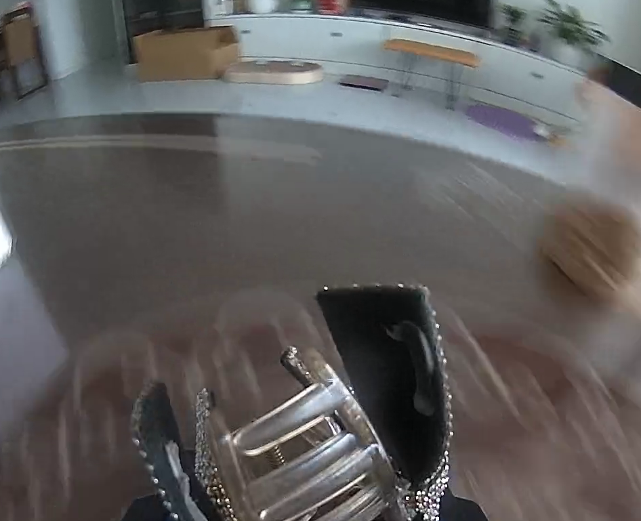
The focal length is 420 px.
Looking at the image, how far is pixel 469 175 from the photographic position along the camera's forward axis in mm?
308

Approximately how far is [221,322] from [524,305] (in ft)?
0.49

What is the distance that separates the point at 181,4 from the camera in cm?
247.5

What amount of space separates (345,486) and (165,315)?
0.408 feet

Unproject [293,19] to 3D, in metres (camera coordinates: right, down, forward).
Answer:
(-0.144, -1.554, 2.346)

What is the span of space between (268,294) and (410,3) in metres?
2.66

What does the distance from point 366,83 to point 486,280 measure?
2.34m

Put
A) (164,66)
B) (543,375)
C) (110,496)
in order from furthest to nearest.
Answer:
(164,66)
(543,375)
(110,496)

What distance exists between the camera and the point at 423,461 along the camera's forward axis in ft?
0.26

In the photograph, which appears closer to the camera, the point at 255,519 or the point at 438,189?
the point at 255,519

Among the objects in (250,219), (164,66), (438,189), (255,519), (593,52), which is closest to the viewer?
(255,519)

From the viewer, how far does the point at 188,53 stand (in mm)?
2328

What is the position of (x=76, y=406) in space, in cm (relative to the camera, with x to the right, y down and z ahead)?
(-9.4, 5.1, 13.3)

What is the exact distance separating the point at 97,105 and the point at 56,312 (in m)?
2.63

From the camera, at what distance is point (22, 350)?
0.500 feet

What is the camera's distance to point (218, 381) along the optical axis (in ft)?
0.48

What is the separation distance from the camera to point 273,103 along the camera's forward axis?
2020 mm

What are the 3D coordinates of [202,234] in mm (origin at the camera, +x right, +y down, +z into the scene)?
(-63, -16, 219)

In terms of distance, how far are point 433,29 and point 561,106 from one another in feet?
2.79

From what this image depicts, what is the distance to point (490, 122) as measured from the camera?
76.88 inches

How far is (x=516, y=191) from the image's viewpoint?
0.956ft

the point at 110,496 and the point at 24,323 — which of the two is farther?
the point at 24,323
